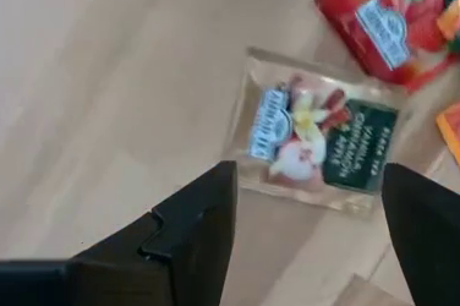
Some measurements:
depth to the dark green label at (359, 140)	19.0 cm.
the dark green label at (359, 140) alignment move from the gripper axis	Right by 2.7 cm / down by 2.1 cm.
